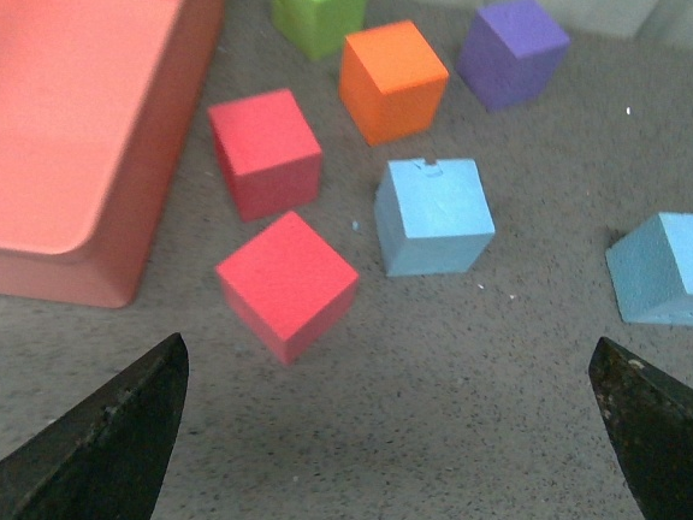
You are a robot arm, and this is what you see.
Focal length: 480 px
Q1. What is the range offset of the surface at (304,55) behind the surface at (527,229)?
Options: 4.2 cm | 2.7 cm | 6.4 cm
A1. 6.4 cm

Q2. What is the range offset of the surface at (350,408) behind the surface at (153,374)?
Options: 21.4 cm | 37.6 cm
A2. 21.4 cm

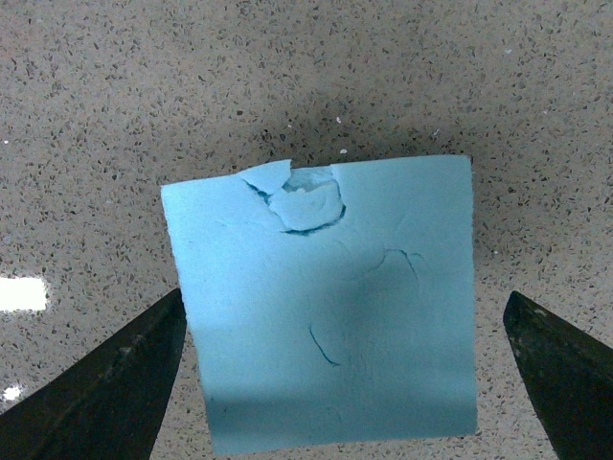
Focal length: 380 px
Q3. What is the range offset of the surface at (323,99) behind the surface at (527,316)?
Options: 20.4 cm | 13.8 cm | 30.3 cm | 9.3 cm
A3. 9.3 cm

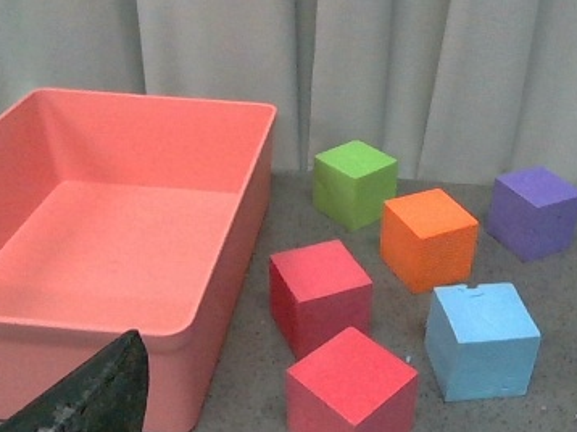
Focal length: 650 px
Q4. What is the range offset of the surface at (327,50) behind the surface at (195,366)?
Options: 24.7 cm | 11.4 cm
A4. 24.7 cm

